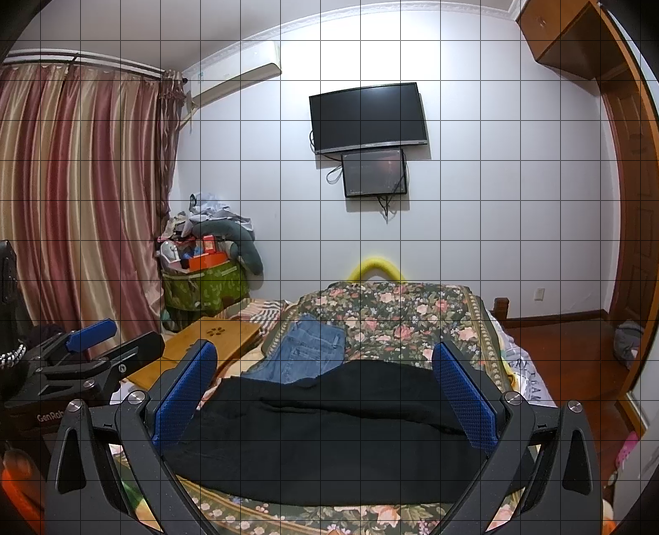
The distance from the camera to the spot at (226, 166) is 6.1 ft.
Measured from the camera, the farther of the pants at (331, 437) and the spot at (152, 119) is the spot at (152, 119).
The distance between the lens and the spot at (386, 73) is 4.5 ft.
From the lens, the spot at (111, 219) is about 4.2 ft away.
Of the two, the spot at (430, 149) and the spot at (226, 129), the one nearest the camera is the spot at (430, 149).
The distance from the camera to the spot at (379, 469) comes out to 0.9 ft.
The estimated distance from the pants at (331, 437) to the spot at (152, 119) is 8.2 ft.
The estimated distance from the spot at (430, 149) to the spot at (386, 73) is 2.0 ft.
